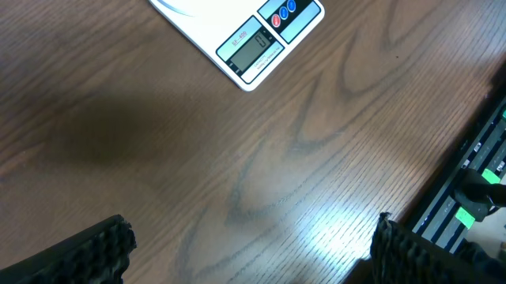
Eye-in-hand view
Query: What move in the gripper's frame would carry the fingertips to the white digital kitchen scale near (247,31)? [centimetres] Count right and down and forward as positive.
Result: [-1.0, -5.6, 26.1]
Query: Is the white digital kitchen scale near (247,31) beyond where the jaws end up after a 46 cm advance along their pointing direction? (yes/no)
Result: No.
